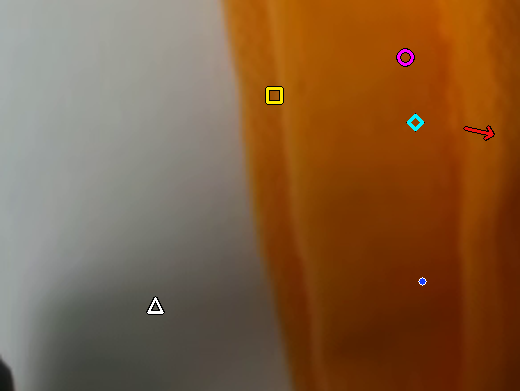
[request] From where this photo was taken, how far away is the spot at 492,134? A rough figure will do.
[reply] The camera is 108 mm from the spot at 492,134.
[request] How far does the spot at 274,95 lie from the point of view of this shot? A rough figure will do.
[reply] 117 mm.
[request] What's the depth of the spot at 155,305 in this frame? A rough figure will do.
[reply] Estimated at 129 mm.
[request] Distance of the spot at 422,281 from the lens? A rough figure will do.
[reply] It's 116 mm away.
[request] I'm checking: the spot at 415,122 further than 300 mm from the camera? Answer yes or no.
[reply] No
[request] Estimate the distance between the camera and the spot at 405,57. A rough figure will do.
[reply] 111 mm or so.
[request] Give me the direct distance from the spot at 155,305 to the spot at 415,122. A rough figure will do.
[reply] Straight line: 39 mm.
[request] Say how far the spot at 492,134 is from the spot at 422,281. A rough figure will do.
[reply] The distance is about 18 mm.
